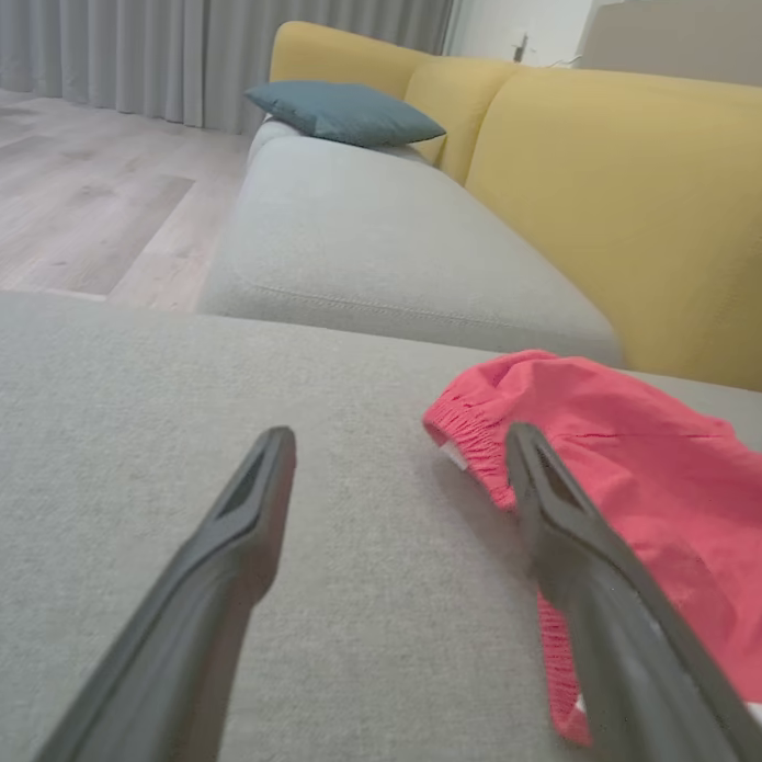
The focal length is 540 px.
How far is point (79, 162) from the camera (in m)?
2.08
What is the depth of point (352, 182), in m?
1.02
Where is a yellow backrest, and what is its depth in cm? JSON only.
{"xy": [740, 208], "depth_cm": 63.5}
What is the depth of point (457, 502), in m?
0.29
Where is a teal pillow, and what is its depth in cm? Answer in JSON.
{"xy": [340, 112], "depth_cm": 157.9}
